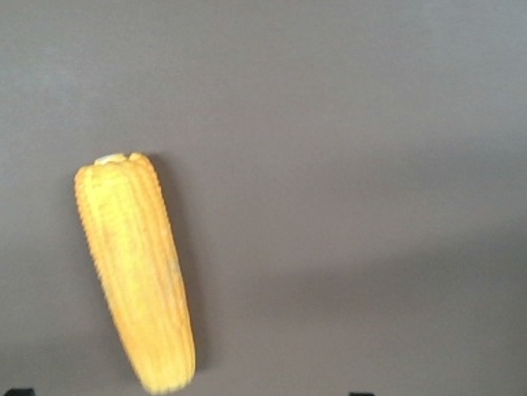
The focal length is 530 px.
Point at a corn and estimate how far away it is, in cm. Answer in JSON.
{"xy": [135, 272], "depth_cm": 31.9}
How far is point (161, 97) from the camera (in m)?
0.34
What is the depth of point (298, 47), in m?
0.34
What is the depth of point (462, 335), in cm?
37.2
